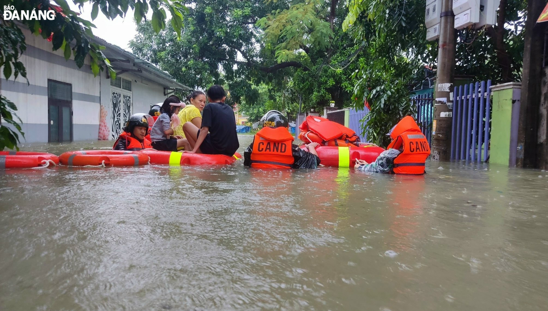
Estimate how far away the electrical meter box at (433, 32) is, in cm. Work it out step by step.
Endpoints: (439, 24), (427, 40)
Real size: about 44.5 cm
Apparent size = sqrt((439 - 427)^2 + (40 - 24)^2) = 20 px
Focal length: about 400 px
Distance = focal length * real size / apparent size = 400 * 44.5 / 20 = 890.0 cm
